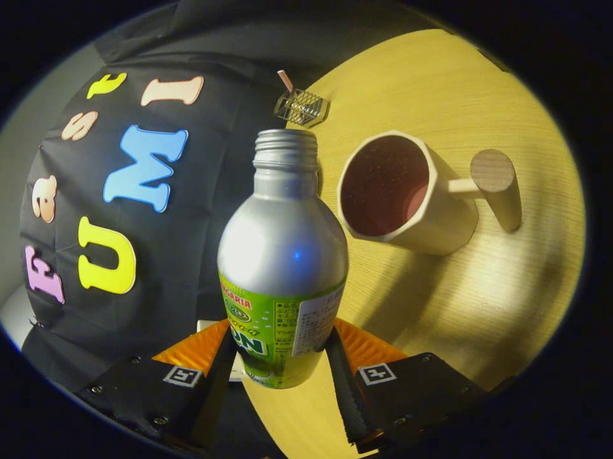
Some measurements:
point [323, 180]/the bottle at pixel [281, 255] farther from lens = Point [323, 180]
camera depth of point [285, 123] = 0.810m
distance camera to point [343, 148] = 0.386m
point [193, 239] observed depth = 0.662m
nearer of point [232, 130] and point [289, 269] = Point [289, 269]
